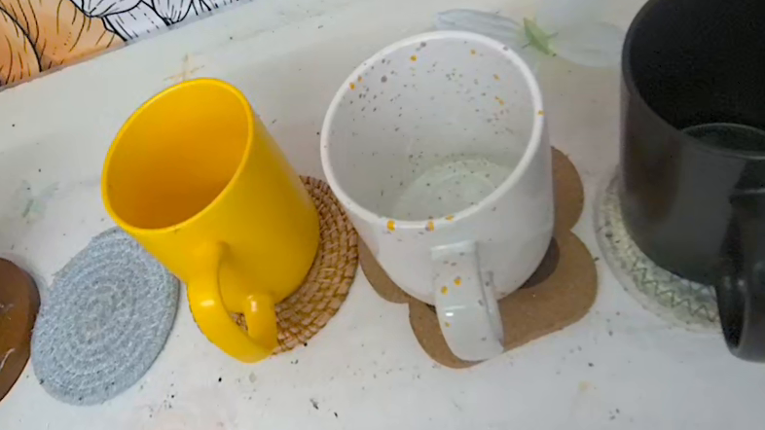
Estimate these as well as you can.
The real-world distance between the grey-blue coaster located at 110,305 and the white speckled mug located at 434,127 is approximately 0.22 metres.
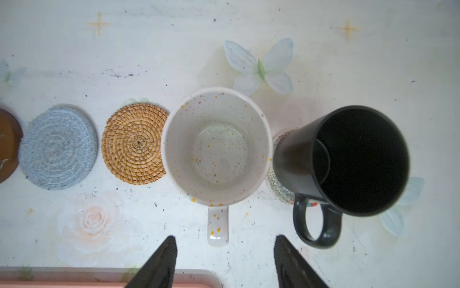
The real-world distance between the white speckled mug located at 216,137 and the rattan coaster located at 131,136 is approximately 0.12 metres.
